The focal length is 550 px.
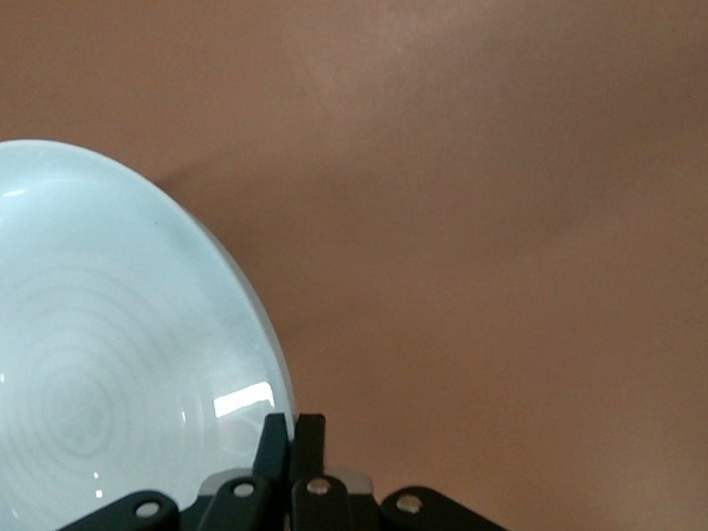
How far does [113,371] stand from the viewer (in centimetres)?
18.0

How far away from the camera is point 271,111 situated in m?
0.46

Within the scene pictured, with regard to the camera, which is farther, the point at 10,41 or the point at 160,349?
the point at 10,41

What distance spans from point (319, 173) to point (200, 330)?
317 mm

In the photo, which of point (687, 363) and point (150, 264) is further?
point (687, 363)

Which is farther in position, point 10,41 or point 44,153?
point 10,41

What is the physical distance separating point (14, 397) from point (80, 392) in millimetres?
29

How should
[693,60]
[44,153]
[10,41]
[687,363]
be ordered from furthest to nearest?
[687,363] > [693,60] > [10,41] > [44,153]

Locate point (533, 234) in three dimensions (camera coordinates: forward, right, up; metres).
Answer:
(0.492, 0.158, 0.028)

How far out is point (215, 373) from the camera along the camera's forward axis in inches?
6.69

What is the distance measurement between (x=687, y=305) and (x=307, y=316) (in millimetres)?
351

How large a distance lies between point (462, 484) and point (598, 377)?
0.17 meters

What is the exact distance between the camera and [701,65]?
0.47 meters

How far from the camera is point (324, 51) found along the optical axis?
0.45 m

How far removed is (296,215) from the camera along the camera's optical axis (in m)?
0.48

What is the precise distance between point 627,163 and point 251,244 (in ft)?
1.10

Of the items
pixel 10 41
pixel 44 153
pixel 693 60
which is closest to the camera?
pixel 44 153

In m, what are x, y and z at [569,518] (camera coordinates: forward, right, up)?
(0.571, 0.218, -0.257)

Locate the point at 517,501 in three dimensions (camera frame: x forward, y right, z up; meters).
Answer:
(0.563, 0.163, -0.237)

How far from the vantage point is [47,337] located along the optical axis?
0.19 meters

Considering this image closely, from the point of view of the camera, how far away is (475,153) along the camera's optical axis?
471 millimetres

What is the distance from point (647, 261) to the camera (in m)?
0.51

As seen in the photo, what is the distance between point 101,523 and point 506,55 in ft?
1.48
